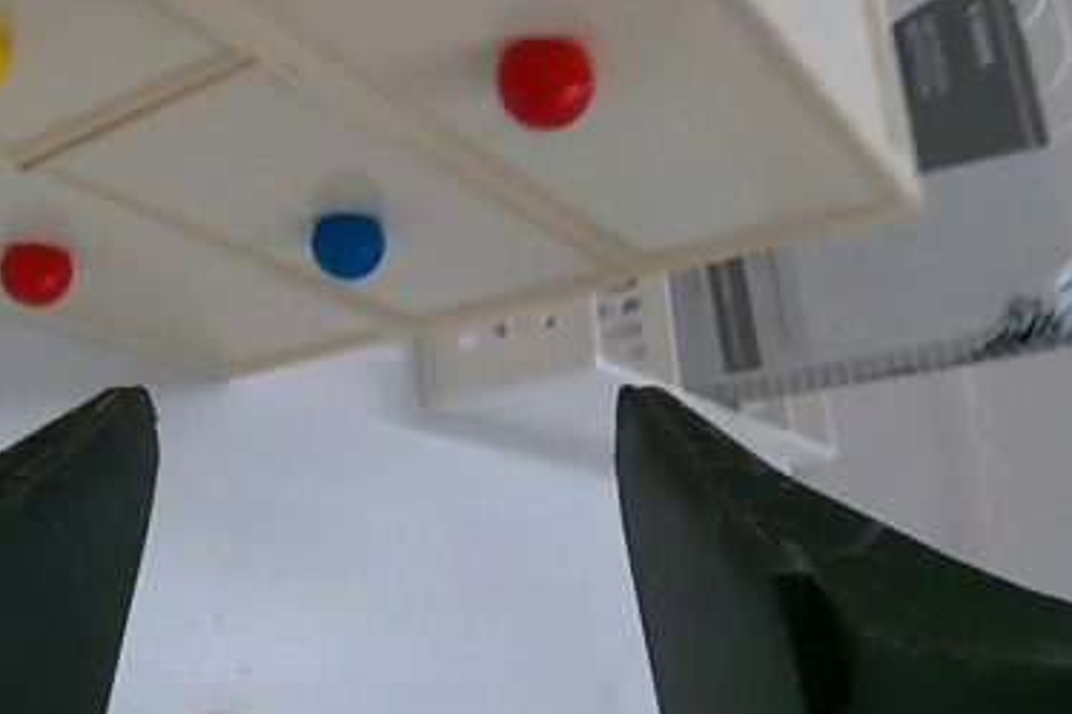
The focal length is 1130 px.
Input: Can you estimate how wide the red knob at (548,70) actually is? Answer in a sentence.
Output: From the image, the width of the red knob at (548,70) is estimated at 1.8 cm.
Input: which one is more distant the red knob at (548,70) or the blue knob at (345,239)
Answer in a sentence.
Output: Looking at the red knob at (548,70) and the blue knob at (345,239), the one further back is the blue knob.
